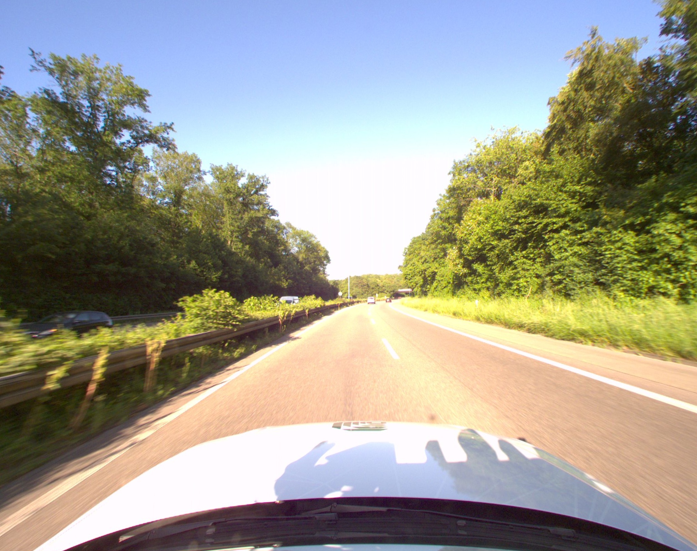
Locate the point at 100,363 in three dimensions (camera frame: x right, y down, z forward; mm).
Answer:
(-3037, 1078, 4049)

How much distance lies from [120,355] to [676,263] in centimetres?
1790

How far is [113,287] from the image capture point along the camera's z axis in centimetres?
2894

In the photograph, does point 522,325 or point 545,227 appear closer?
point 522,325

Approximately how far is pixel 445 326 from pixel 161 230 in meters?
51.5

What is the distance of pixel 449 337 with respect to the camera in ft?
42.1

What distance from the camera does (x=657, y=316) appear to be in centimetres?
898

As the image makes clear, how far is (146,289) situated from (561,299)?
33.5 meters

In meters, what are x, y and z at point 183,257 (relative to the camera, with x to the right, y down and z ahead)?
(-21.14, -2.22, 43.07)

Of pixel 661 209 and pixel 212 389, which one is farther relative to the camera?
pixel 661 209

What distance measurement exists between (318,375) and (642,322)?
1077 cm

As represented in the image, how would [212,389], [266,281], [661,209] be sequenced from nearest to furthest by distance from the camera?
[212,389], [661,209], [266,281]

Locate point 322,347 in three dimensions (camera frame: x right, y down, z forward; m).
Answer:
(-0.82, 2.27, 10.43)

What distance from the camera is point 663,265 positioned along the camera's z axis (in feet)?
39.4

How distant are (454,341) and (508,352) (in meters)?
2.56

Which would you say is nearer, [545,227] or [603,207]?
[603,207]

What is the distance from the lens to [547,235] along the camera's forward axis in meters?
19.3

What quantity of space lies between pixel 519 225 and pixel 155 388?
910 inches

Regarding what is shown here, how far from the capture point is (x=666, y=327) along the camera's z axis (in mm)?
8336

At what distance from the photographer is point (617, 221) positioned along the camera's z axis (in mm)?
14240

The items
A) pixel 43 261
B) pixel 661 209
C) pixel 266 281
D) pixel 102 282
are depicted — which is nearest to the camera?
pixel 661 209

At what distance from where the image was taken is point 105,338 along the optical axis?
5.32 meters

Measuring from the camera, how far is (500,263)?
2482cm
